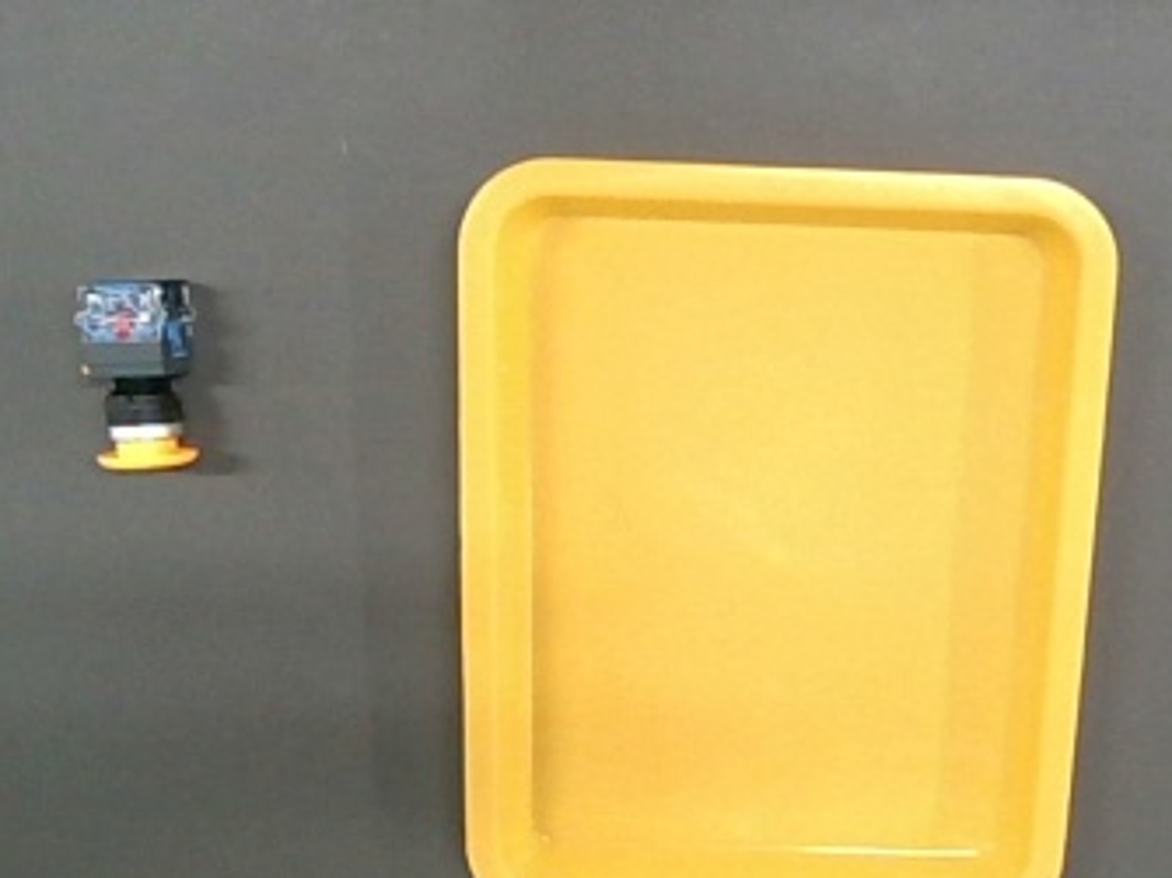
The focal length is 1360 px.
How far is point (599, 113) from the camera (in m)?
0.561
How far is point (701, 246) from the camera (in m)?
0.569
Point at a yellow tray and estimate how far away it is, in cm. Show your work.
Position in the image: (764, 543)
Edges: (459, 539), (1092, 554)
Size in pixels = √((1092 − 459)² + (554 − 539)²) = 633 px
Real size ≈ 26.8 cm
Depth = focal length × real size / size in pixels = 1360 × 26.8 / 633 = 57.6 cm
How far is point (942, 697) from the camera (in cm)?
61.5
